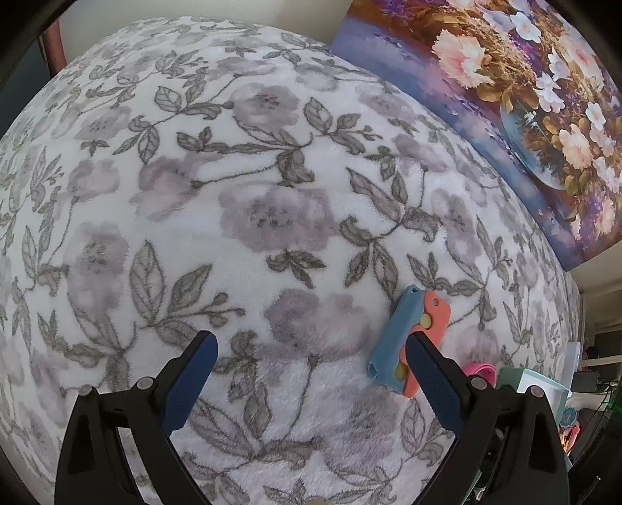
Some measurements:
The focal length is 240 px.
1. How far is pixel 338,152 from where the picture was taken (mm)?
Around 178 mm.
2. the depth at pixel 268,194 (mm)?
153 mm or so.
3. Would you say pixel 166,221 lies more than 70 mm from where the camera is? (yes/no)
Yes.
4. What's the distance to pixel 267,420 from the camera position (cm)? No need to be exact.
Maybe 12 cm.
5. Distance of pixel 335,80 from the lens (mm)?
207 mm, roughly.
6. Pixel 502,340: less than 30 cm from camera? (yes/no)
Yes.
